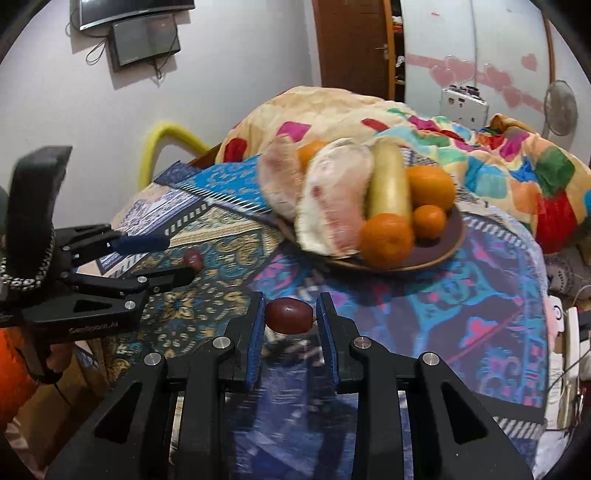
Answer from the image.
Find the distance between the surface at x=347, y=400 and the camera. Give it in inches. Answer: about 4.1 in
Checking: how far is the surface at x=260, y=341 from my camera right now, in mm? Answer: about 95 mm
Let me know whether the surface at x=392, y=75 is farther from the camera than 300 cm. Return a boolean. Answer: false
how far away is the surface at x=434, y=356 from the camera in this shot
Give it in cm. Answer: about 6.1 cm
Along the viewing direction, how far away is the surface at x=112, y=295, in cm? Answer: about 11.1 cm
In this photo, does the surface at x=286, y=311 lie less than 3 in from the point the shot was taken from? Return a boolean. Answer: false
